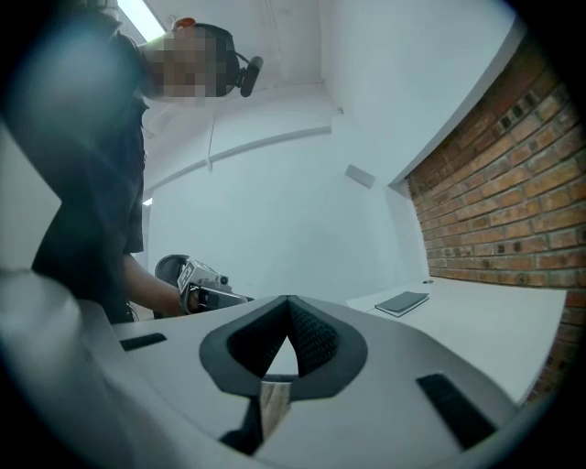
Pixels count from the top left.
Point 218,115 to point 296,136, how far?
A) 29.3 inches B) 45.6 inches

B

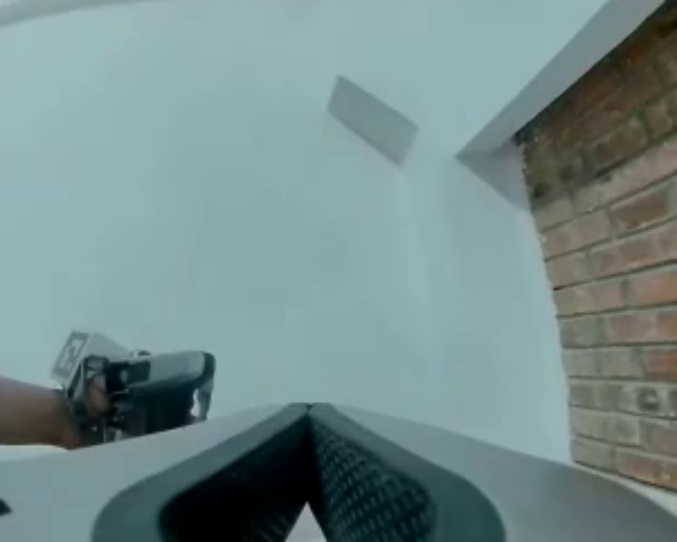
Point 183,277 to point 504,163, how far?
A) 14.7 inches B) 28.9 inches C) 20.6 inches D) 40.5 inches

B

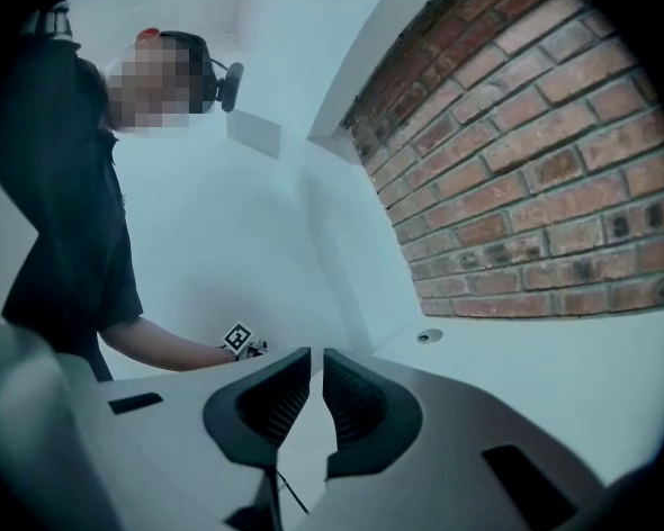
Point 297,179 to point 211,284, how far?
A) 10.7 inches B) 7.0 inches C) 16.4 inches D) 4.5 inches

C

